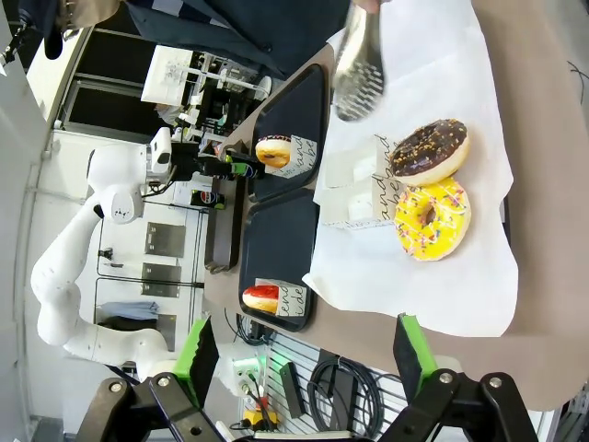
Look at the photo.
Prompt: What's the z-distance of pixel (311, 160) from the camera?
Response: 58.6 centimeters

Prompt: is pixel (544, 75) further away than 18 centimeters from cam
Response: yep

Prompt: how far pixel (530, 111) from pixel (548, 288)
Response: 17.0 centimeters

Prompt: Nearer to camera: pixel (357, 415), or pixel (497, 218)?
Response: pixel (497, 218)

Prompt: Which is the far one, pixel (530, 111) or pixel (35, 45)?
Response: pixel (35, 45)

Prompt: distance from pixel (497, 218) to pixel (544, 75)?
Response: 15.8 centimeters

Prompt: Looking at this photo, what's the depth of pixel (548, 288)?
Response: 23.5 centimeters

